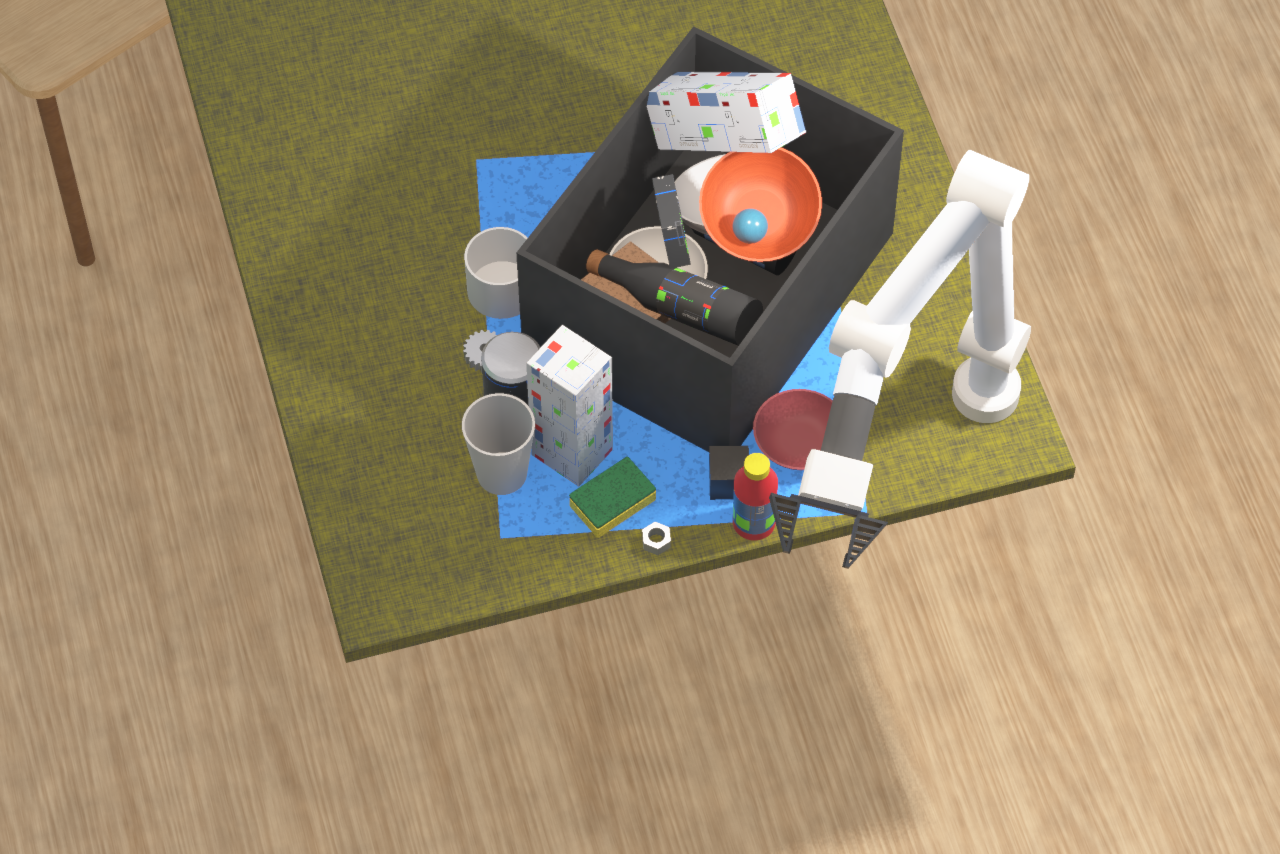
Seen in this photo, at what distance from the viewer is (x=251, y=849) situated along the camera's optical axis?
4772 millimetres

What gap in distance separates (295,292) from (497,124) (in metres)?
0.360

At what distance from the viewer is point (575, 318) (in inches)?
160.26

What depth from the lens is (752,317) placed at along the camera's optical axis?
405.9 cm

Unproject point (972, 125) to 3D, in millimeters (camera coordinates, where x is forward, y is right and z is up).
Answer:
(5424, 531, 481)

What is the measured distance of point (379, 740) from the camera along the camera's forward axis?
15.944 ft

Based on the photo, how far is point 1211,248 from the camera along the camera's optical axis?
5.299 metres

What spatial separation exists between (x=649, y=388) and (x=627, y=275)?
0.463ft

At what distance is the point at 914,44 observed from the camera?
5.509 meters

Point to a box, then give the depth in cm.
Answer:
[671,221], 405.0 cm

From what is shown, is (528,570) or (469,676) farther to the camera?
(469,676)

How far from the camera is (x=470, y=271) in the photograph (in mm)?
4189

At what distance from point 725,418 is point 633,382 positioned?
0.133 meters

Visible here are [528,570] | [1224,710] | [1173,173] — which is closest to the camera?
[528,570]

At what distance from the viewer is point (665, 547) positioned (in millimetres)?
4062

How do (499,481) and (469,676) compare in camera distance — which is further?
(469,676)

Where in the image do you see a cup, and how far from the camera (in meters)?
(499, 441), 4.119 meters

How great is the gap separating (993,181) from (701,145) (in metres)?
0.602

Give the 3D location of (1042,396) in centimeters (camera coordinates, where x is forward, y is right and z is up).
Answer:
(418.1, 49.5, 3.8)
